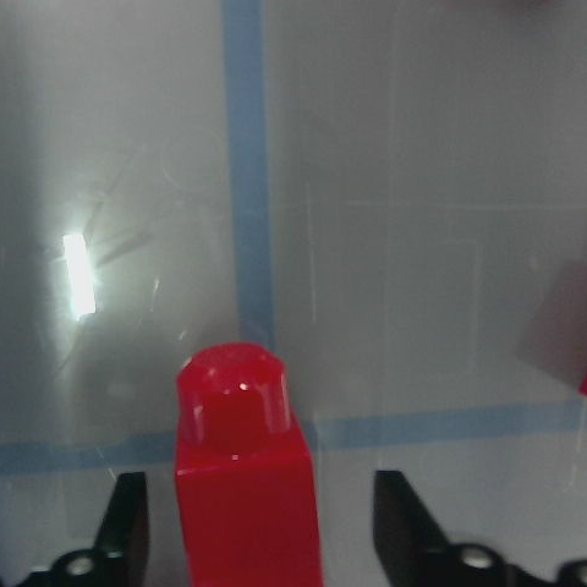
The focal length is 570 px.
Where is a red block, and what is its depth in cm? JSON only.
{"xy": [245, 486], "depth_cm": 12.6}
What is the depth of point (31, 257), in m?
0.150
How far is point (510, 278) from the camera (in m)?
0.158
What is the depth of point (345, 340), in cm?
16.0
